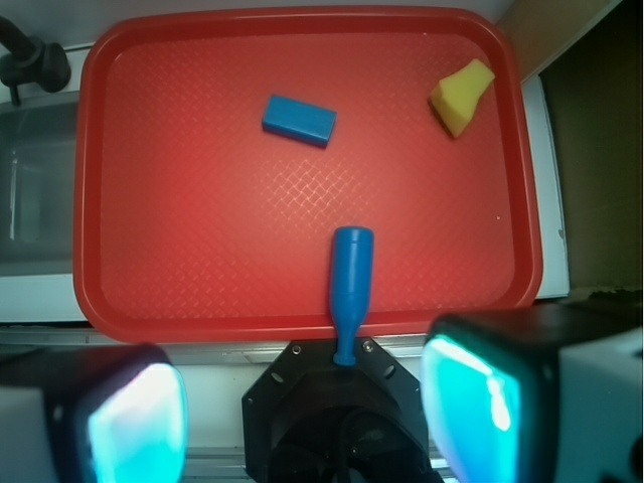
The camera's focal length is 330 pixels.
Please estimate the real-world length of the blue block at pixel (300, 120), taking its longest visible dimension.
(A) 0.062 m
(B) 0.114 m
A
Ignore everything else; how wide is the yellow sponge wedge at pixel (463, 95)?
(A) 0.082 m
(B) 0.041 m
B
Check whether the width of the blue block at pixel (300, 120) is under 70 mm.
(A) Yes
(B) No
A
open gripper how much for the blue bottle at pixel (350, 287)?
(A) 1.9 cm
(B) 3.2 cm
B
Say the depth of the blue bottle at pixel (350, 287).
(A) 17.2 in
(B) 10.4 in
B
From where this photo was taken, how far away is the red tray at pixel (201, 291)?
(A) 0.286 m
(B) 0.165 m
A
